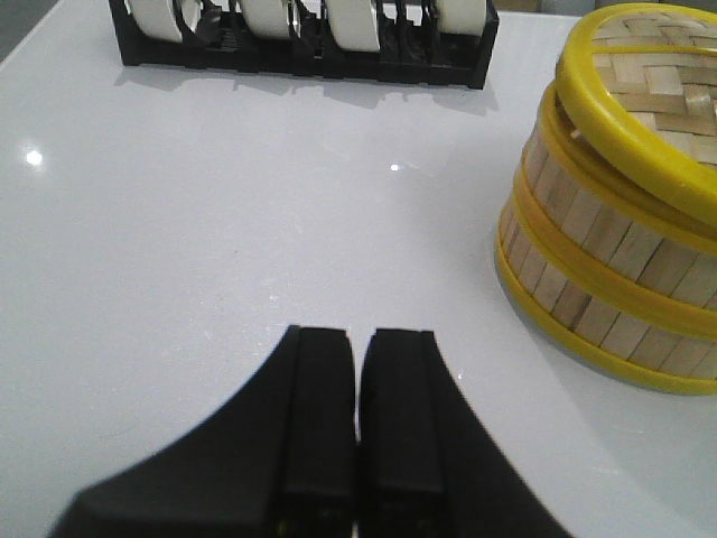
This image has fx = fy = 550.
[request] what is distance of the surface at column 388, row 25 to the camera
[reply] Roughly 66.5 centimeters.
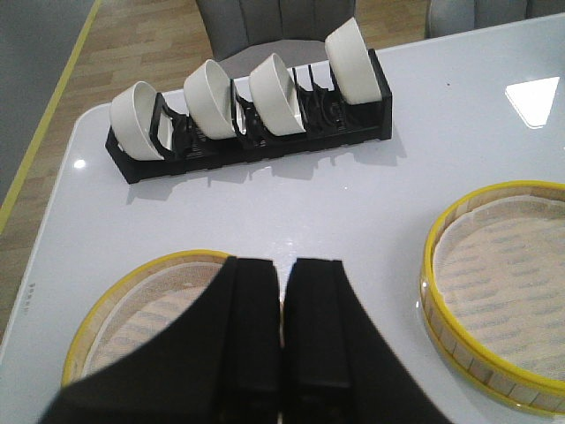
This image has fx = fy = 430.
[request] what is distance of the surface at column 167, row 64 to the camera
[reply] Roughly 251.5 centimeters.
